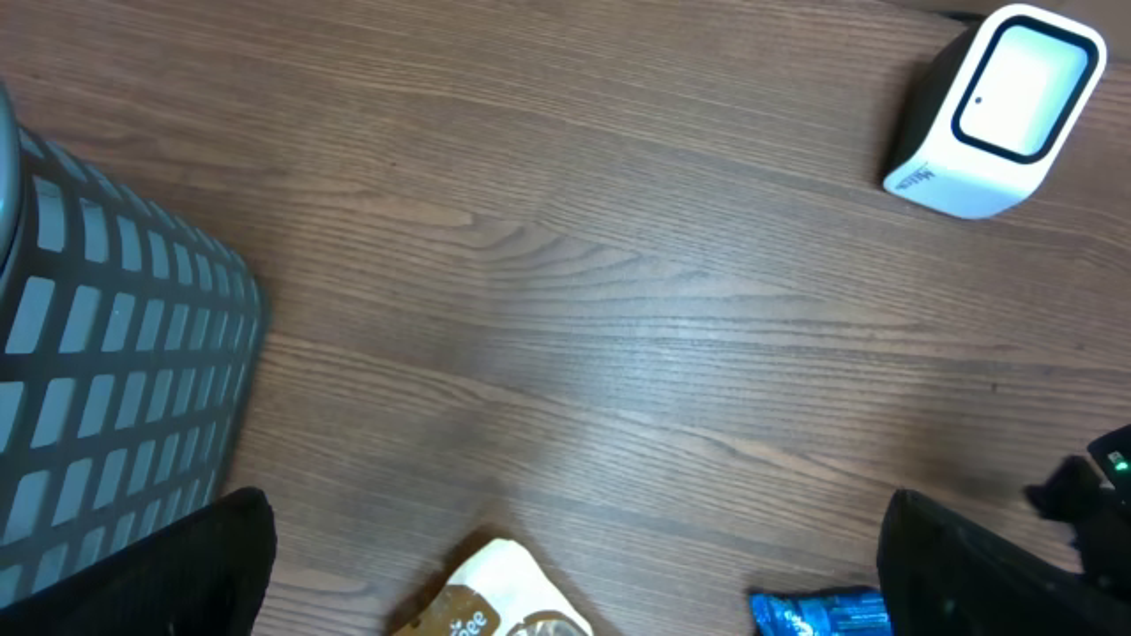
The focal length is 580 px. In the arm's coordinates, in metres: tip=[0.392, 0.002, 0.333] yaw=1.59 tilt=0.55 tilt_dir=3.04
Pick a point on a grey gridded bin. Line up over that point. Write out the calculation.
Grey gridded bin: pixel (131, 299)
Where the gripper would land: (534, 403)
Offset right in the image ≈ -0.175 m
Offset up in the image ≈ 0.054 m
Image right, in the arm's axes = (cos(yaw), sin(yaw)) = (cos(1.59), sin(1.59)) = (-0.019, 1.000)
Image up, in the arm's axes = (-sin(yaw), cos(yaw)) = (-1.000, -0.019)
Move = offset right × image right + offset up × image up = -0.175 × (-0.019, 1.000) + 0.054 × (-1.000, -0.019) = (-0.051, -0.176) m
Goal = tip + move = (0.392, 0.002) + (-0.051, -0.176) = (0.341, -0.174) m
Distance to move = √((-0.051)² + (-0.176)²) = 0.183 m
Already lined up (within 0.02 m)? 0.183 ≥ 0.02, so no
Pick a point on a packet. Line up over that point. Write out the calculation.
Packet: pixel (500, 599)
Where the gripper would land: (534, 403)
Offset right in the image ≈ -0.022 m
Offset up in the image ≈ -0.135 m
Image right, in the arm's axes = (cos(yaw), sin(yaw)) = (cos(1.59), sin(1.59)) = (-0.019, 1.000)
Image up, in the arm's axes = (-sin(yaw), cos(yaw)) = (-1.000, -0.019)
Move = offset right × image right + offset up × image up = -0.022 × (-0.019, 1.000) + (-0.135) × (-1.000, -0.019) = (0.135, -0.019) m
Goal = tip + move = (0.392, 0.002) + (0.135, -0.019) = (0.527, -0.017) m
Distance to move = √(0.135² + (-0.019)²) = 0.136 m
Already lined up (within 0.02 m)? 0.136 ≥ 0.02, so no
